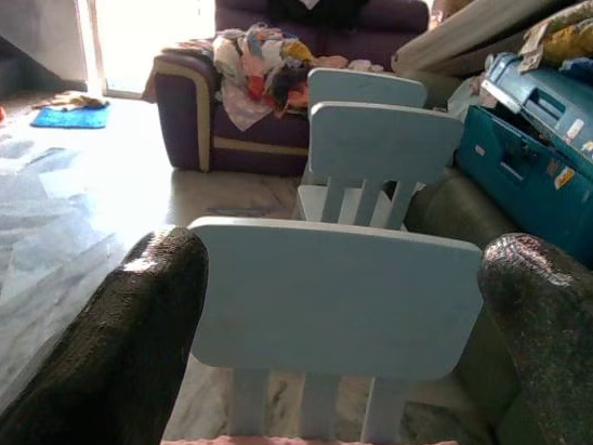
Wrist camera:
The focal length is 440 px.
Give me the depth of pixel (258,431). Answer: about 584 millimeters
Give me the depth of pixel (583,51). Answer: about 971 millimeters
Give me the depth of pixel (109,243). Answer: about 1530 millimeters
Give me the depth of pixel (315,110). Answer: about 974 millimeters
